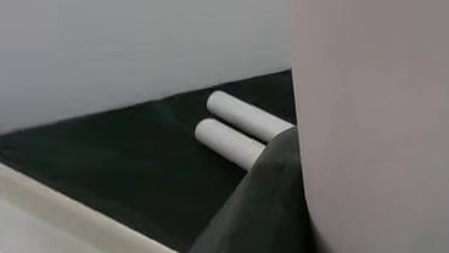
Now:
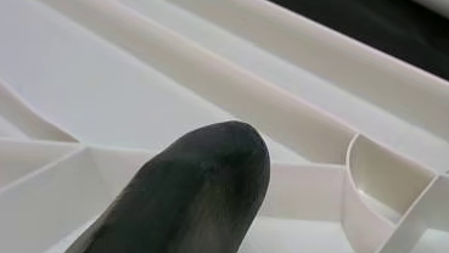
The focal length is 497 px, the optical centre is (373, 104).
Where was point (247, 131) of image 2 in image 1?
on the gripper
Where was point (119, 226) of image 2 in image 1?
on the gripper
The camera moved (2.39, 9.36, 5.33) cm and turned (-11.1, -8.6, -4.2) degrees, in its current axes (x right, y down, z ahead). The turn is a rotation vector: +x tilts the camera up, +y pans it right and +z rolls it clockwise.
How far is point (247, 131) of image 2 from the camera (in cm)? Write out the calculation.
In image 1: it moves with the camera, so can't triangulate
Depth ≈ 9.5 cm
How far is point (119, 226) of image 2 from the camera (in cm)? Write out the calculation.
In image 1: it moves with the camera, so can't triangulate
Depth ≈ 6.1 cm
